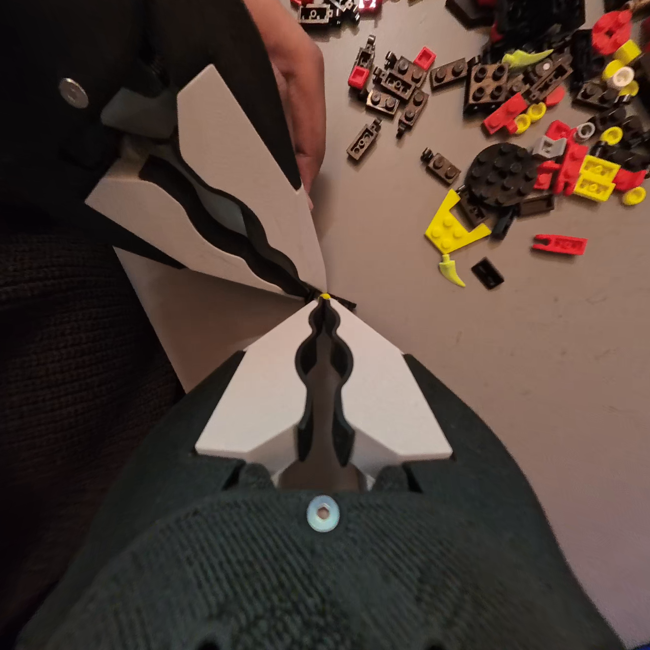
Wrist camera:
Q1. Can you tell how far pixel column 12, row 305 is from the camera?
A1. Approximately 0.12 m.

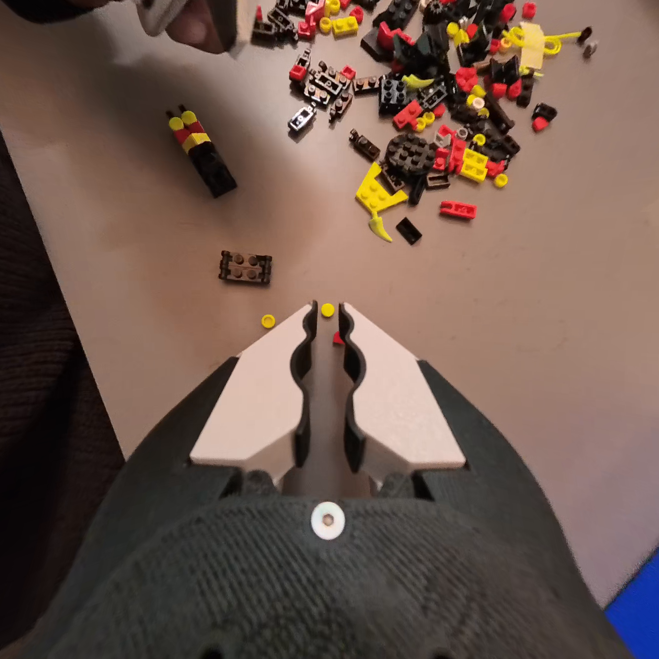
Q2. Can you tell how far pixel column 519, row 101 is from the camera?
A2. Approximately 0.19 m.

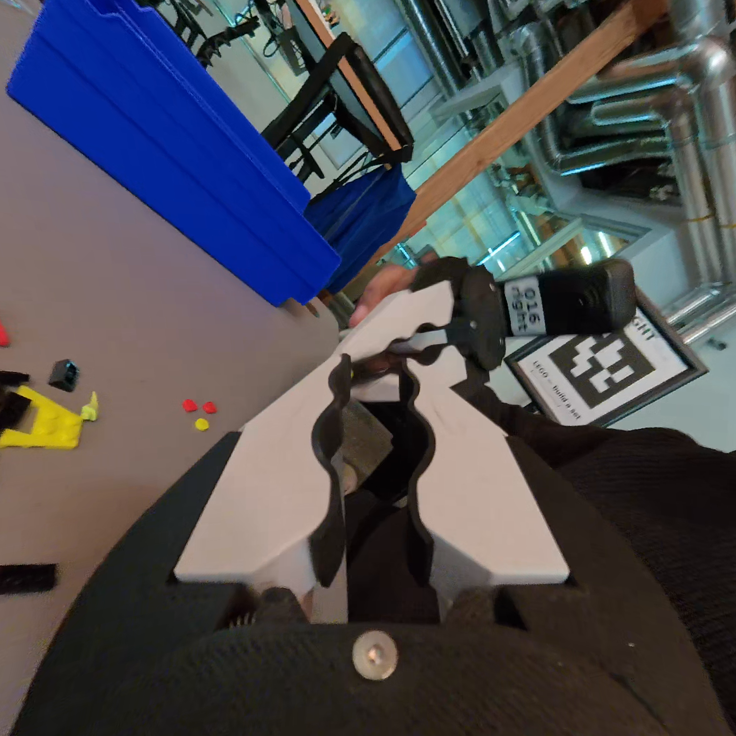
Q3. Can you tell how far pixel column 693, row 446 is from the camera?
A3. Approximately 0.34 m.

